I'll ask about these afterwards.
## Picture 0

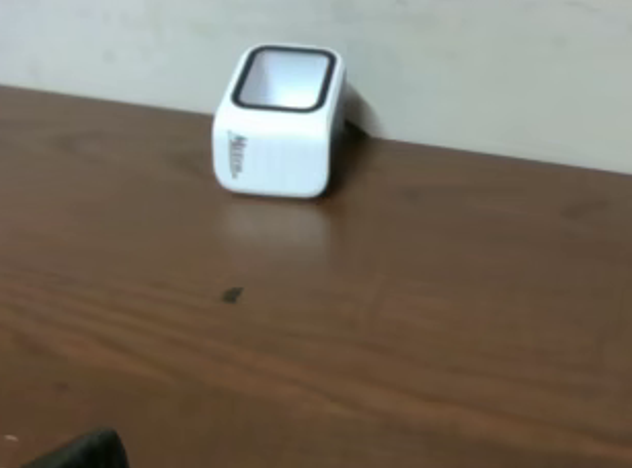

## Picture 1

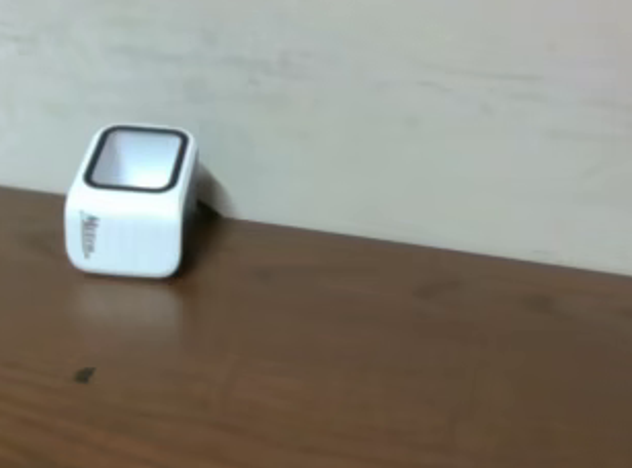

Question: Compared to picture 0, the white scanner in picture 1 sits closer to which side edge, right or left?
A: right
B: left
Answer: B

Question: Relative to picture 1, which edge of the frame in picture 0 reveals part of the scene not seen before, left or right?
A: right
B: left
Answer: B

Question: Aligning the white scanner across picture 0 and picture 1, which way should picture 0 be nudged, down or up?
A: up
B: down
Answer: B

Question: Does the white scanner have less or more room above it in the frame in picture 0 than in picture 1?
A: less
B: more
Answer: A

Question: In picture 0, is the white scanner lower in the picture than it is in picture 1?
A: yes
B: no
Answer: B

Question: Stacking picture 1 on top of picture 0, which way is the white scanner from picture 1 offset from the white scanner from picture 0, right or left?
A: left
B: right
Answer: A

